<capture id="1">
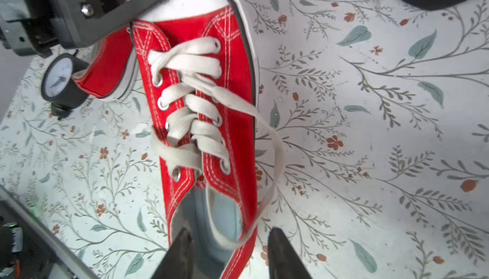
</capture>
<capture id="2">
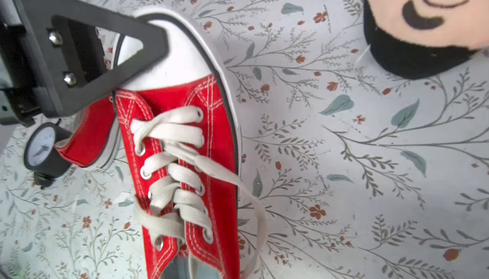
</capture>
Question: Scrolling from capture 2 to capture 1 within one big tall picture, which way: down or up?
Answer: down

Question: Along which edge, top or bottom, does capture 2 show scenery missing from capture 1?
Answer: top

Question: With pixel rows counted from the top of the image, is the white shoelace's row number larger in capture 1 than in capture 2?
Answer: no

